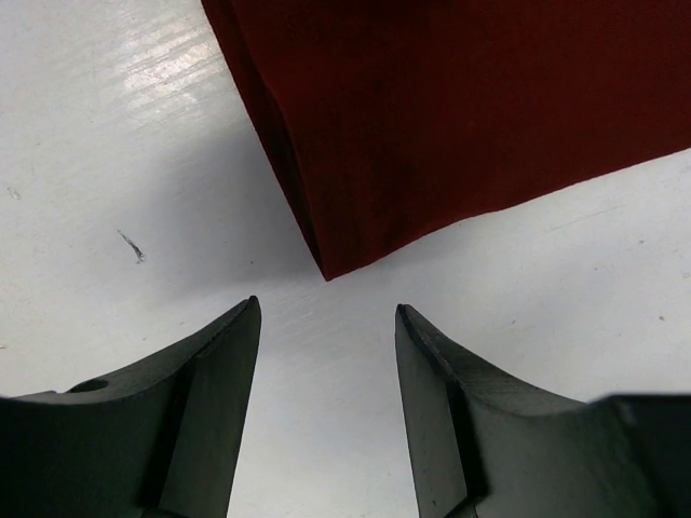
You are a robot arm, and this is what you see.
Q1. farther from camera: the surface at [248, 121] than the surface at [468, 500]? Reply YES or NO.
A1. YES

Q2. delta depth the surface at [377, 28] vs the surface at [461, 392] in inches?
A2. 2.1in

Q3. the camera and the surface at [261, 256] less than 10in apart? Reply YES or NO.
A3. YES

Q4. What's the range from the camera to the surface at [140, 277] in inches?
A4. 6.3in

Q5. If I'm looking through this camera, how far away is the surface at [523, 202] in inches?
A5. 6.3in

